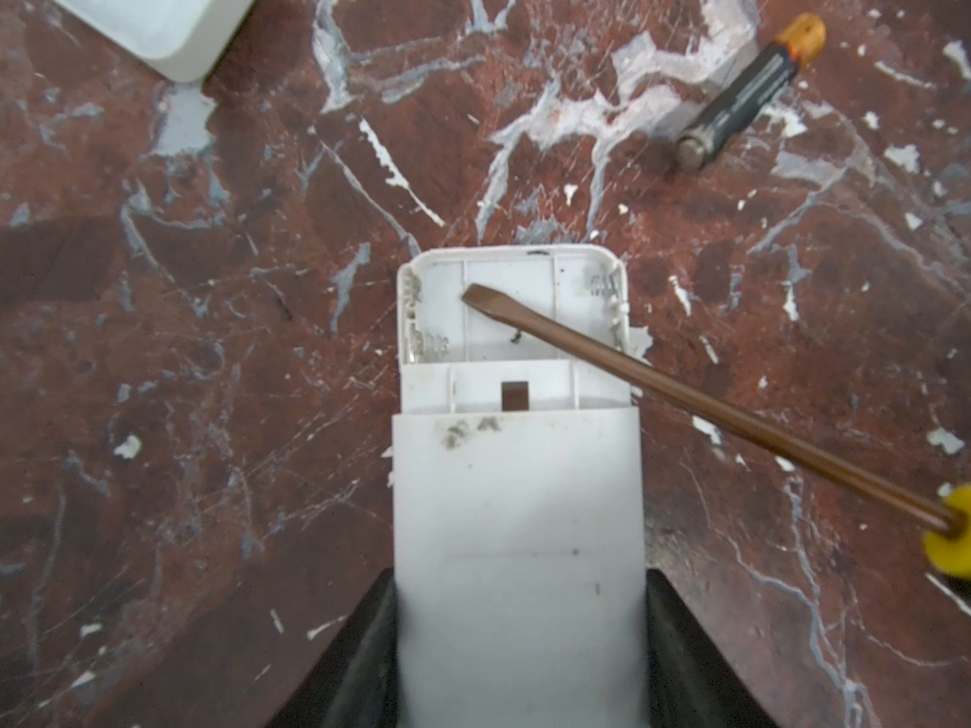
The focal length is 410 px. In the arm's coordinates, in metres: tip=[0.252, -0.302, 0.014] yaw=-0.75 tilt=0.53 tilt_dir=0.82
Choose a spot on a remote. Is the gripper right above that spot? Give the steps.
Remote: at (516, 492)
Where the gripper would land: (525, 598)
Error right in the picture ≈ -0.002 m
Error up in the picture ≈ 0.026 m
Picture right, in the arm's axes = (cos(yaw), sin(yaw)) = (cos(-0.75), sin(-0.75)) = (0.732, -0.682)
Picture up, in the arm's axes = (-sin(yaw), cos(yaw)) = (0.682, 0.732)
Move = error right · picture right + error up · picture up = -0.002 · (0.732, -0.682) + 0.026 · (0.682, 0.732) = (0.016, 0.020) m
Goal = tip + move = (0.252, -0.302) + (0.016, 0.020) = (0.268, -0.282) m
Length of the move = √(0.016² + 0.020²) = 0.026 m
Lined up (within 0.02 m)? 0.026 ≥ 0.02, so no
